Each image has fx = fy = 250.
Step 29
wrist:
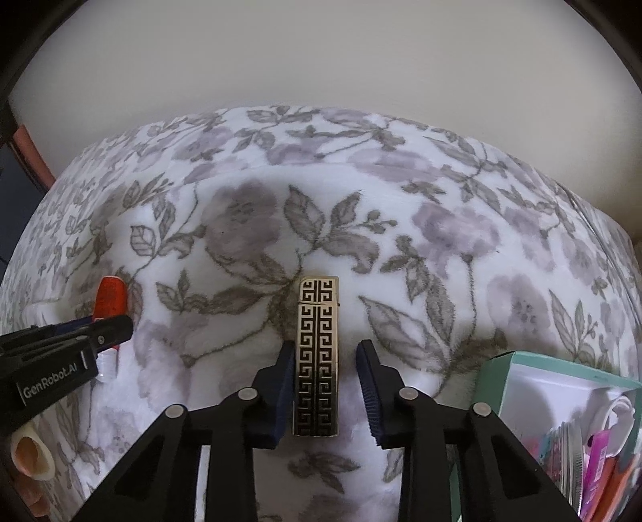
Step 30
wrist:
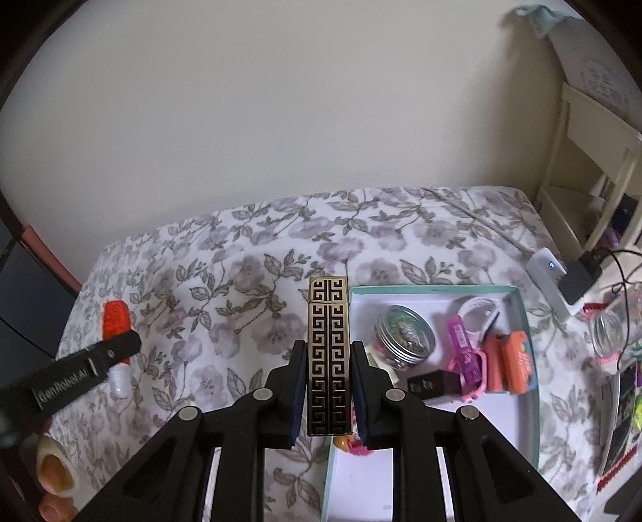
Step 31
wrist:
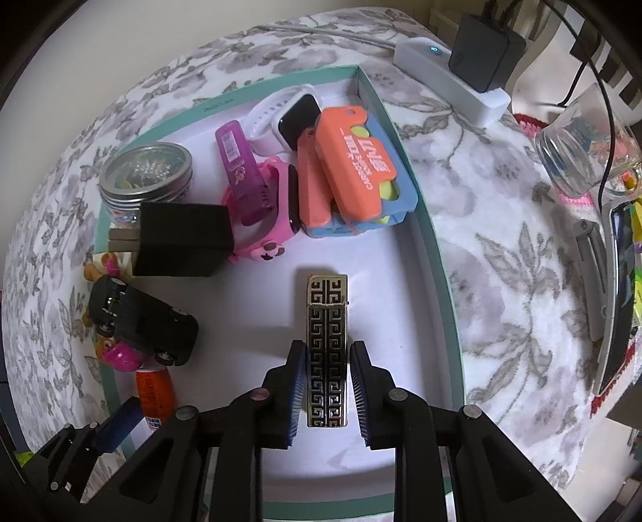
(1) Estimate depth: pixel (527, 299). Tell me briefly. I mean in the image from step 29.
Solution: 131 mm or so.
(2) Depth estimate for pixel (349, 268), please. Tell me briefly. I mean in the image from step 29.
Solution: About 145 mm from the camera.
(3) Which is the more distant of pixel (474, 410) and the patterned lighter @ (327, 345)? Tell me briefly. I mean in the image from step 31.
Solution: The patterned lighter @ (327, 345), by depth.
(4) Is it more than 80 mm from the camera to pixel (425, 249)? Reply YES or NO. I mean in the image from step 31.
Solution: YES
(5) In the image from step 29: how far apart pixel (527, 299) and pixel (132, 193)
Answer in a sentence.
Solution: It comes to 381 mm.
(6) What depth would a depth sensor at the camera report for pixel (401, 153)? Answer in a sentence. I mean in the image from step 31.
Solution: Pixel (401, 153) sits about 121 mm away.
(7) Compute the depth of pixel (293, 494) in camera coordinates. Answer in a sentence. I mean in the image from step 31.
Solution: I'd say 122 mm.
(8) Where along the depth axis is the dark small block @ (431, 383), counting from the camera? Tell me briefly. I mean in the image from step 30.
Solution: Looks like 195 mm.
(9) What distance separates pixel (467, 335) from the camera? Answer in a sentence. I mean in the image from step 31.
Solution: I'd estimate 131 mm.
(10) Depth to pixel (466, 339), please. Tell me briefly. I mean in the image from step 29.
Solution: Estimated at 124 mm.
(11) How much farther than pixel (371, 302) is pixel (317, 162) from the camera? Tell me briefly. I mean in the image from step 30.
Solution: 126 mm more distance.
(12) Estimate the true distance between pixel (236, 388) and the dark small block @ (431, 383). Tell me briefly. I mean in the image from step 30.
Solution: Roughly 236 mm.
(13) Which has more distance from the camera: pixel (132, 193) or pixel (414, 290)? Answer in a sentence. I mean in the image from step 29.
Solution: It's pixel (132, 193).
